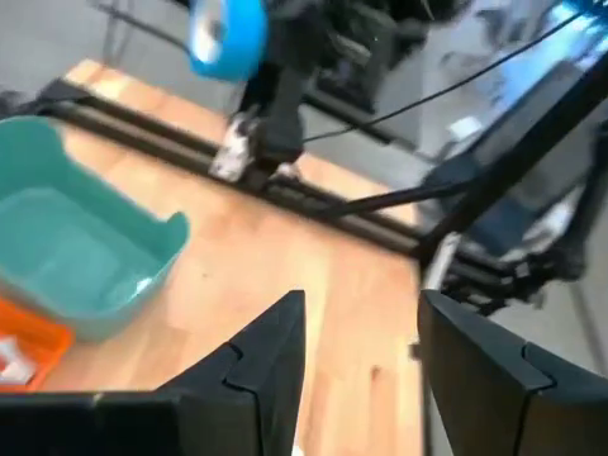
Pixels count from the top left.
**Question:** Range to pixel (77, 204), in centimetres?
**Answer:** 61.5

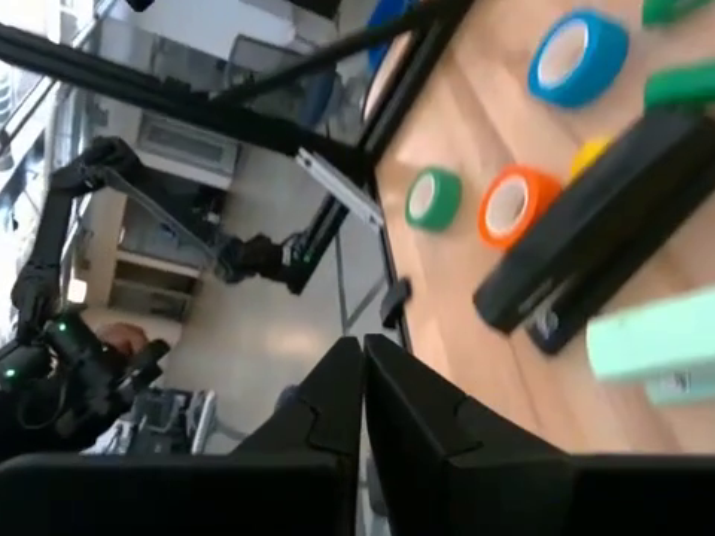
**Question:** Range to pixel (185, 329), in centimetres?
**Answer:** 535.0

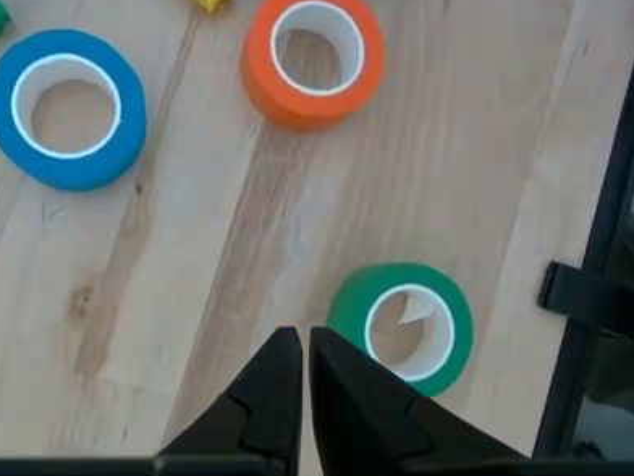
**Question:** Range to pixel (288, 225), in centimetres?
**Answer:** 24.9

